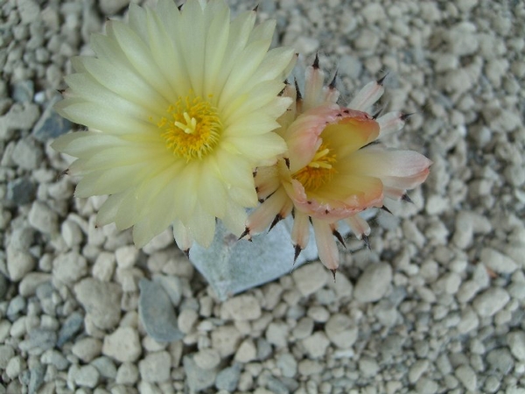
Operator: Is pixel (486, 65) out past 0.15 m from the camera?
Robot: Yes
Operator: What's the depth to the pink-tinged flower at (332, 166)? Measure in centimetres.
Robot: About 19.5 cm
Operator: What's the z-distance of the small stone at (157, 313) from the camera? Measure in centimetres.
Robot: About 25.2 cm
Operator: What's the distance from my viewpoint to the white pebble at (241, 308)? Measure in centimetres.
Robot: About 25.3 cm
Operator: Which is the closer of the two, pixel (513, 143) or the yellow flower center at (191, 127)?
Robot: The yellow flower center at (191, 127)
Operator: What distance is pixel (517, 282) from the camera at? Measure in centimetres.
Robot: About 26.2 cm
